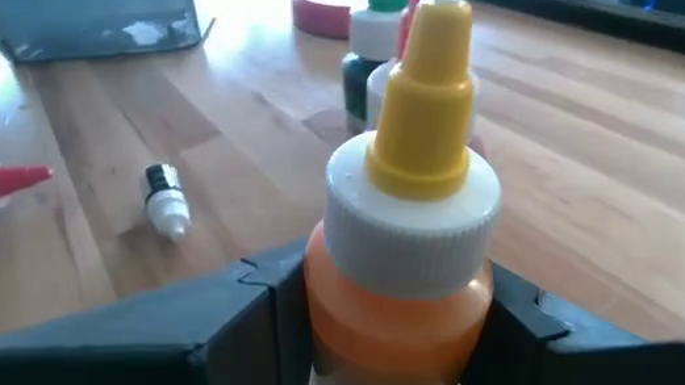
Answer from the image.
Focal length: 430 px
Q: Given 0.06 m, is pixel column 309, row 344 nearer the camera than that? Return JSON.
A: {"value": false}
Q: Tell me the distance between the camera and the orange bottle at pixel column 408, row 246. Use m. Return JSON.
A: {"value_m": 0.062}
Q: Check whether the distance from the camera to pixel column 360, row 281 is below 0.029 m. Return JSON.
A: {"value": false}
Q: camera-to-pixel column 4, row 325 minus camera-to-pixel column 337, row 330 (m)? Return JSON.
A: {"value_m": 0.107}
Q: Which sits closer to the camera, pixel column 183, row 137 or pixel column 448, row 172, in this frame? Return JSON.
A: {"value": "pixel column 448, row 172"}
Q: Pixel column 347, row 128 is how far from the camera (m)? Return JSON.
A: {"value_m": 0.273}
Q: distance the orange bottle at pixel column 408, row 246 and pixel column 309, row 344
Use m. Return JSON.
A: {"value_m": 0.035}
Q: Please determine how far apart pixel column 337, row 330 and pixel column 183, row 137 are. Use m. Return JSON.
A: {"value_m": 0.246}
